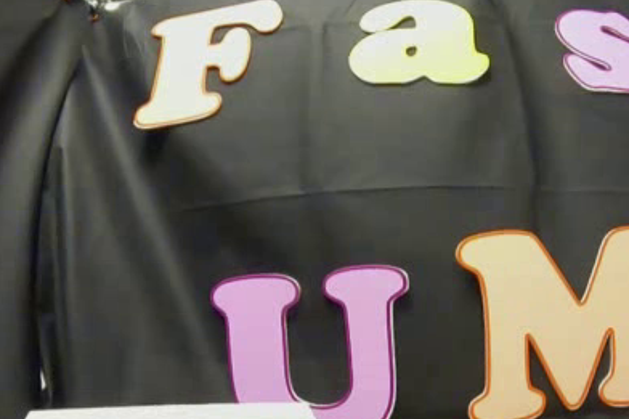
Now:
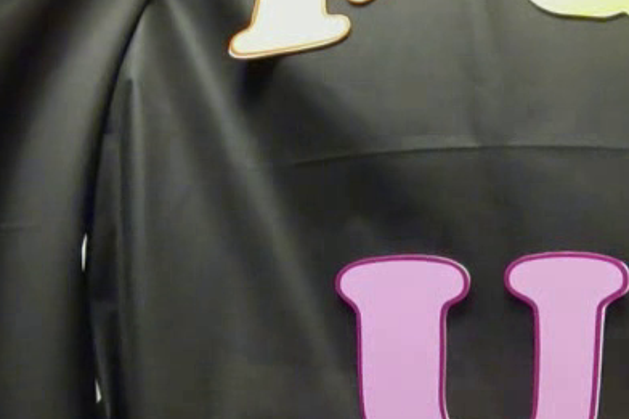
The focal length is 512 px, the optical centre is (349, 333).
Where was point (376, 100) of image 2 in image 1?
[236, 160]
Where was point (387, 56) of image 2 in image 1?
[246, 124]
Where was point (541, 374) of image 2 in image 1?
[353, 355]
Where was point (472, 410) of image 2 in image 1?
[309, 384]
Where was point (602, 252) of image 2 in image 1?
[389, 264]
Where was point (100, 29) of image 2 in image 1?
[39, 102]
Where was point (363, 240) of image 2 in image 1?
[228, 263]
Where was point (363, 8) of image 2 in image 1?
[231, 86]
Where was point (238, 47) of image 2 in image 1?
[140, 119]
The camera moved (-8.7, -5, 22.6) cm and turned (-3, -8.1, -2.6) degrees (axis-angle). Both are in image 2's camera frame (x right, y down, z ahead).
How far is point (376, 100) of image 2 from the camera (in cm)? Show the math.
Same point in image 1: (236, 160)
Lens distortion: too large to triangulate
Depth by eye: about 54.5 cm
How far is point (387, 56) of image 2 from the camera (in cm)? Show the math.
Same point in image 1: (246, 124)
Lens distortion: too large to triangulate
Depth by eye: about 53.9 cm
